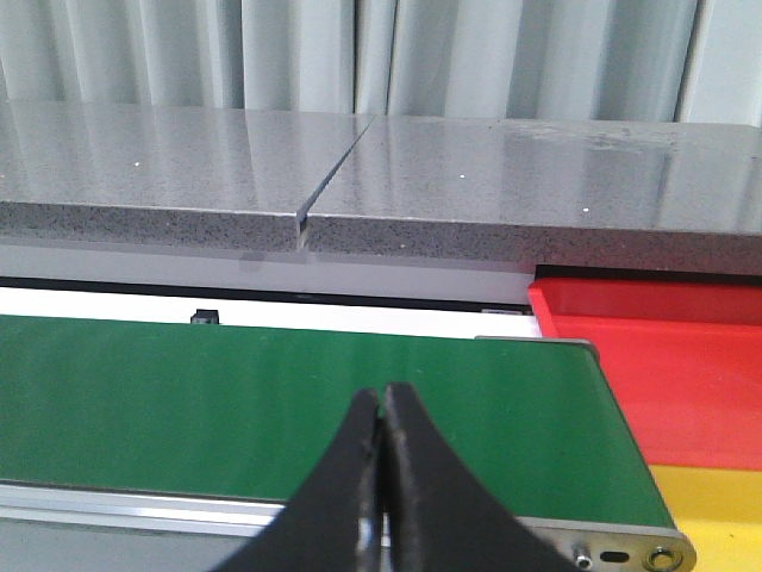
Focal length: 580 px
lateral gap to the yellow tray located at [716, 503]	188 mm to the right
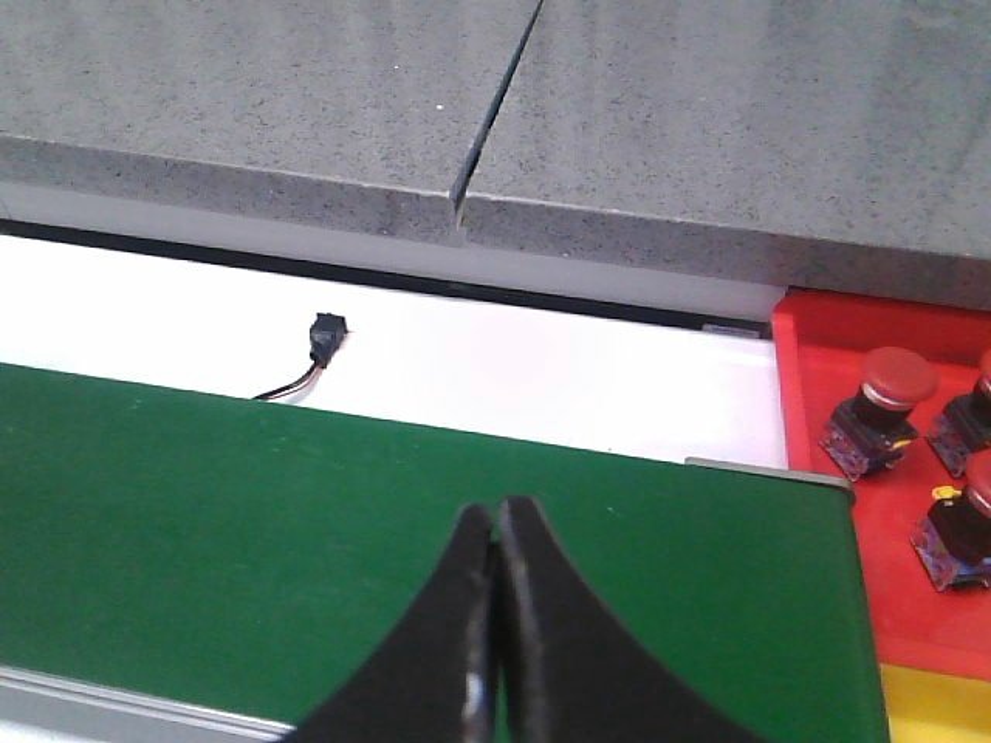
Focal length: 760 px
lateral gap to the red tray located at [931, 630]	215 mm to the right
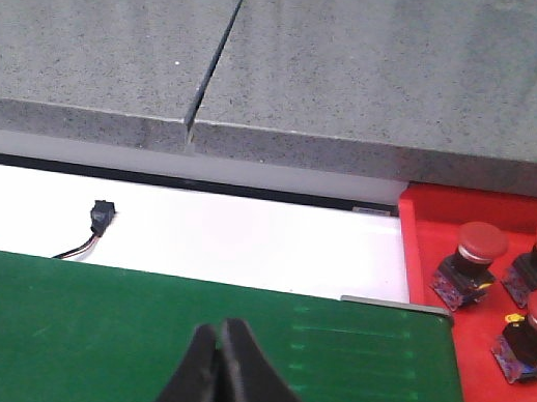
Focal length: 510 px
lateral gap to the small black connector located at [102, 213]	120 mm to the left
